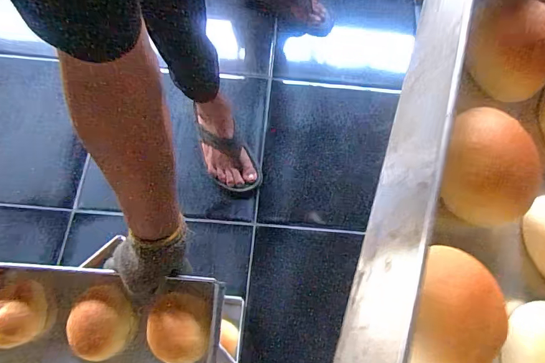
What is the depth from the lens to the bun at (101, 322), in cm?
55.6
